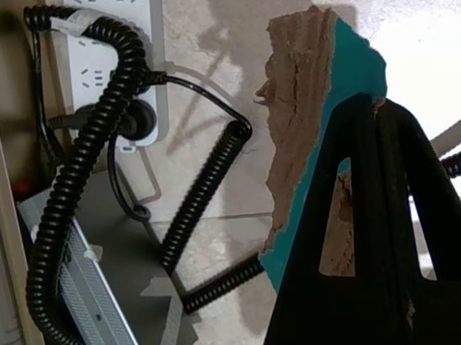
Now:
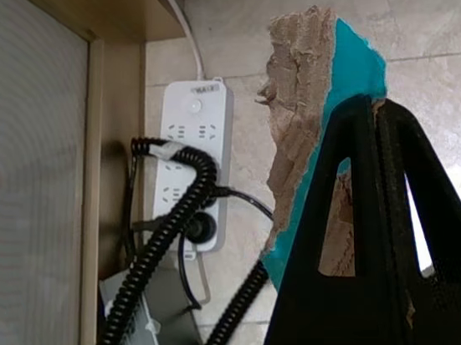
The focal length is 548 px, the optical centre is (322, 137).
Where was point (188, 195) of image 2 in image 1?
[110, 90]
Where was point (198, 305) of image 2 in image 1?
[145, 209]
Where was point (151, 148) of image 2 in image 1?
[53, 22]
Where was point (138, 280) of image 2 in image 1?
[62, 205]
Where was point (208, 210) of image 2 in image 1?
[143, 97]
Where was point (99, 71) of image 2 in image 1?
out of view
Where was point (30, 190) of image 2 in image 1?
out of view
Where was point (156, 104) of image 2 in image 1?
out of view
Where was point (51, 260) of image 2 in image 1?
out of view
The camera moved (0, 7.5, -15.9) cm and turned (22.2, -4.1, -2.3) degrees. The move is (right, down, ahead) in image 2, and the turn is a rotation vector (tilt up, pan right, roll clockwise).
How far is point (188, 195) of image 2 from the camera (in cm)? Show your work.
Match in image 1: (110, 90)
Lens distortion: small
Without the rotation = (110, 90) rotated by (-22.2, 4.1, 2.3) degrees = (145, 298)
Disparity in y = 298 - 195 = 103 px
Pixels from centre = 298 - 137 = 161 px
Depth = (focal length × move down - pixels from centre × move ahead) / disparity = (548 × 7.5 - 161 × (-15.9)) / 103 = (4110 - (-2559.9)) / 103 = 6669.9 / 103 = 64.8 cm
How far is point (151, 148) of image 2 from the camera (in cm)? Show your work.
Match in image 1: (53, 22)
Lens distortion: small
Without the rotation = (53, 22) rotated by (-22.2, 4.1, 2.3) degrees = (103, 228)
Disparity in y = 228 - 148 = 80 px
Pixels from centre = 228 - 137 = 91 px
Depth = (focal length × move down - pixels from centre × move ahead) / disparity = (548 × 7.5 - 91 × (-15.9)) / 80 = (4110 - (-1446.9)) / 80 = 5556.9 / 80 = 69.5 cm
